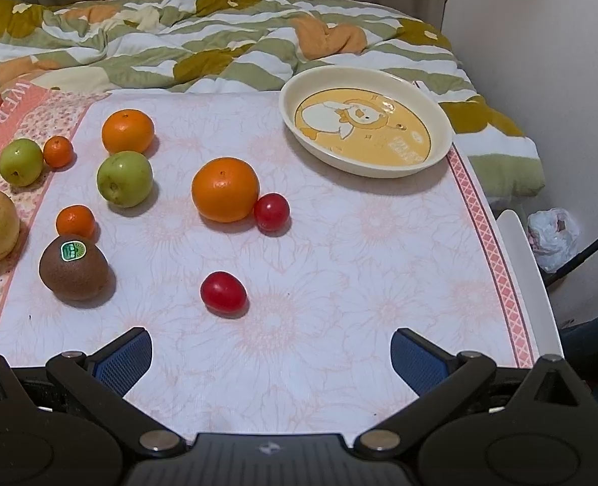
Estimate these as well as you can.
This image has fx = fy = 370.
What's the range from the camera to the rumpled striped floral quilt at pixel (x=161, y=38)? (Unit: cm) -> 87.6
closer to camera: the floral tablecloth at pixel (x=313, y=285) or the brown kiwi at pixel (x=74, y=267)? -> brown kiwi
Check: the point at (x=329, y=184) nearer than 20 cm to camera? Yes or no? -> no
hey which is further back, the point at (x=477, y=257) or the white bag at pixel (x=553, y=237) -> white bag at pixel (x=553, y=237)
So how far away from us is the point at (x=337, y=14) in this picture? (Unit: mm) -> 1063
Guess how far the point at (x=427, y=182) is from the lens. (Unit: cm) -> 39.4
